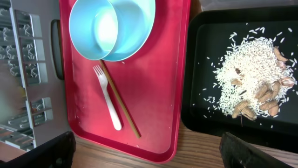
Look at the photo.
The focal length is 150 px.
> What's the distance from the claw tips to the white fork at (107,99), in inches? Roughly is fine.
11 inches
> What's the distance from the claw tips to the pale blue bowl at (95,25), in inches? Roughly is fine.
12 inches
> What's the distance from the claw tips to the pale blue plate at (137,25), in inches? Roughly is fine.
10 inches
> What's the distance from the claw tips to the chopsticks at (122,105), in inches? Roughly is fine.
10 inches
